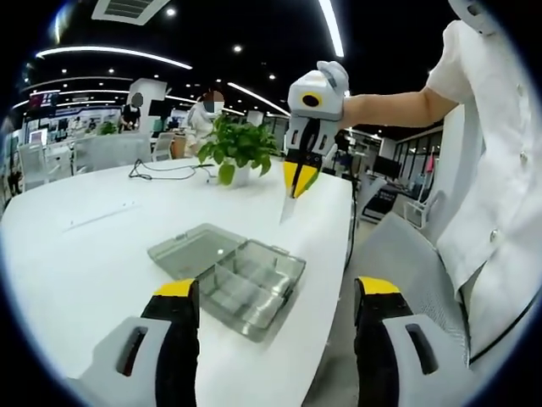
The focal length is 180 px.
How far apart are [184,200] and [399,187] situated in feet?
9.86

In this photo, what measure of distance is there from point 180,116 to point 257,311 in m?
5.85

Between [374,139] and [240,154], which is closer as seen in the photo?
[240,154]

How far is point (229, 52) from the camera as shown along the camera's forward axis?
2.70m

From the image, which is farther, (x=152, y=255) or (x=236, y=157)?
(x=236, y=157)

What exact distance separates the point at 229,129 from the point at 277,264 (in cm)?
58.7

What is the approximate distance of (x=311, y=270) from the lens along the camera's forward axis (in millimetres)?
337

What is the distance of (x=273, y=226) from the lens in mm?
490

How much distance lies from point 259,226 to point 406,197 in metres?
2.72

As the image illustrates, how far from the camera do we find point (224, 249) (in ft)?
1.01

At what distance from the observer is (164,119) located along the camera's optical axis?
271.7 cm

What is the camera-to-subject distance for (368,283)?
89mm

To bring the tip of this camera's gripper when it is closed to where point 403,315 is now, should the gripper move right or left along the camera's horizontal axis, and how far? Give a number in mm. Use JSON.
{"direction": "right", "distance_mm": 57}

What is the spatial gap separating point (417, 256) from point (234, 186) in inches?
26.91

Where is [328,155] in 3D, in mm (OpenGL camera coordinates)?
(73, 65, -233)

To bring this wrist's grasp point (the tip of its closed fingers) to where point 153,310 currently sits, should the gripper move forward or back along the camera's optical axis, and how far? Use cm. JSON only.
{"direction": "back", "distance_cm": 5.3}

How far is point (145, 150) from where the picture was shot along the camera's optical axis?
0.90 meters

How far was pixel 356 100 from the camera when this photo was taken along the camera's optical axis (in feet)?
0.82

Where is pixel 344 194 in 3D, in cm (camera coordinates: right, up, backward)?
(43.9, 5.2, -107.2)

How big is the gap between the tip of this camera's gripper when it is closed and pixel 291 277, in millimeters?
197

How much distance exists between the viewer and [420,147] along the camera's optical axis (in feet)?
12.15

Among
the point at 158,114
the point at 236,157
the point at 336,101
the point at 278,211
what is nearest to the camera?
the point at 336,101

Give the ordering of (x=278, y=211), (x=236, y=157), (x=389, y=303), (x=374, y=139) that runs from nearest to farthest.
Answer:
1. (x=389, y=303)
2. (x=278, y=211)
3. (x=236, y=157)
4. (x=374, y=139)

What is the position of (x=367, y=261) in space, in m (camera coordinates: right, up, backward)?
(0.189, -0.119, -0.314)

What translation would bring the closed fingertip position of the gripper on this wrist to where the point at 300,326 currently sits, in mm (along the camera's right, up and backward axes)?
(32, -117, -93)

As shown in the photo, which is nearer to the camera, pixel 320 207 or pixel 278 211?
pixel 278 211

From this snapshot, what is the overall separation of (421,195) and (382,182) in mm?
1529
